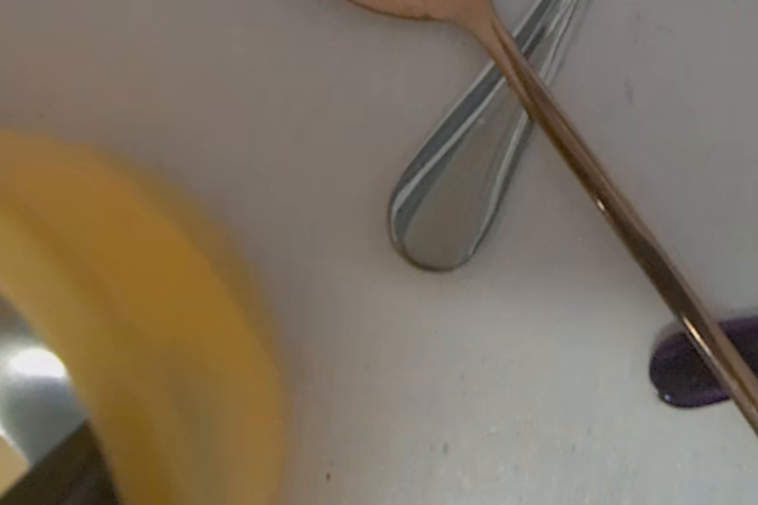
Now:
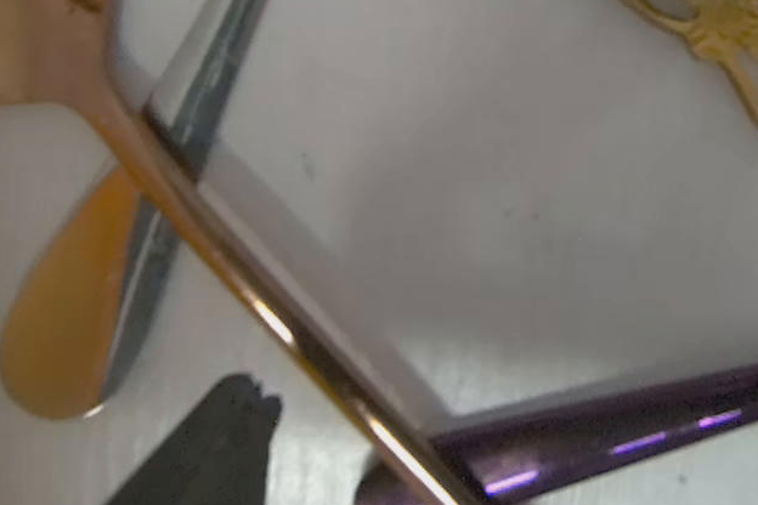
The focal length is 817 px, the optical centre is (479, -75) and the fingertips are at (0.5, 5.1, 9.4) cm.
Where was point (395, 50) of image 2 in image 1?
[703, 10]
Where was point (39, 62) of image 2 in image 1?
out of view
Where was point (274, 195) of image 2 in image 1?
[601, 115]
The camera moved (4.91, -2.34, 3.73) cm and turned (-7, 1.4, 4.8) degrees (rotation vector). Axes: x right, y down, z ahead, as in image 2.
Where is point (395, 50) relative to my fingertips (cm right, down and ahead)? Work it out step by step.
Match in image 1: (703, 10)
Lens distortion: small
Without the rotation = (703, 10) rotated by (7, -1.4, -4.8) degrees = (683, -108)
Disparity in x = 683 - 395 = 288 px
Pixels from centre = 683 - 479 = 204 px
Depth = (focal length * move right - pixels from centre * move ahead) / disparity = (817 * 4.91 - 204 * 3.73) / 288 = (4011.47 - 760.92) / 288 = 3250.55 / 288 = 11.3 cm
Right of the camera = (x - centre x) * depth / focal length = (395 - 479) * 11.3 / 817 = -1.2 cm
Down from the camera = (y - centre y) * depth / focal length = (50 - (-75)) * 11.3 / 817 = 1.7 cm
From the fingertips = (right, down, depth) - fingertips = (-1.2, 1.7, 11.3) - (0.5, 5.1, 9.4) = (-1.7, -3.4, 1.9) cm
Between the fingers? no
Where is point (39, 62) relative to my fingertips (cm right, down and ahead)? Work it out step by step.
Match in image 1: out of view, so can't triangulate
Depth by eye ≈ 10.4 cm
Right of the camera = (x - centre x) * depth / focal length = (39 - 479) * 10.4 / 817 = -5.6 cm
Down from the camera = (y - centre y) * depth / focal length = (62 - (-75)) * 10.4 / 817 = 1.7 cm
From the fingertips = (right, down, depth) - fingertips = (-5.6, 1.7, 10.4) - (0.5, 5.1, 9.4) = (-6.1, -3.4, 1.0) cm
Between the fingers? no
